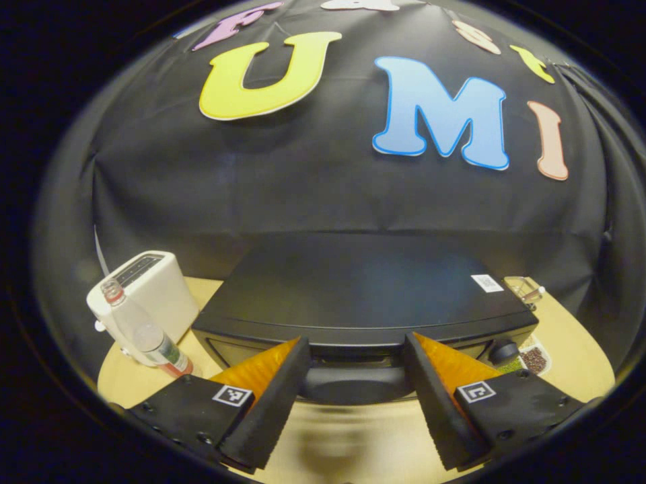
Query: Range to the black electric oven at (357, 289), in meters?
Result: Looks like 0.210 m.
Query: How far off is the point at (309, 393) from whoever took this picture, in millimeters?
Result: 122 mm, roughly.
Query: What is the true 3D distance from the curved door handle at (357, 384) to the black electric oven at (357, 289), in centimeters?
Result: That's roughly 11.0 cm.
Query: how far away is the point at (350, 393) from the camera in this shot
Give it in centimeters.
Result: The depth is 12.0 cm.
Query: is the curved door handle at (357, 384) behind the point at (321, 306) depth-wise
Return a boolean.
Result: false
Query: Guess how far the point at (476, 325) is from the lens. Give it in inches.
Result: Approximately 5.6 in.
